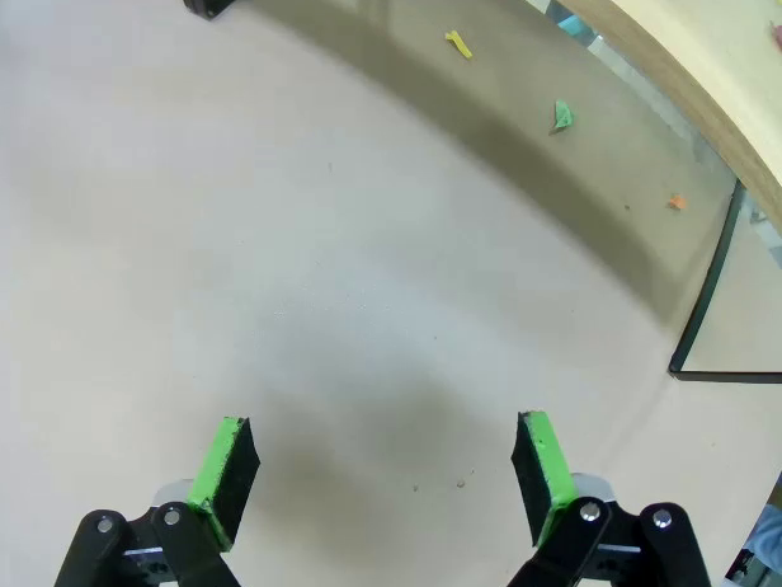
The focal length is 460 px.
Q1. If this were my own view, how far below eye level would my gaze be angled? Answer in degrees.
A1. About 79°.

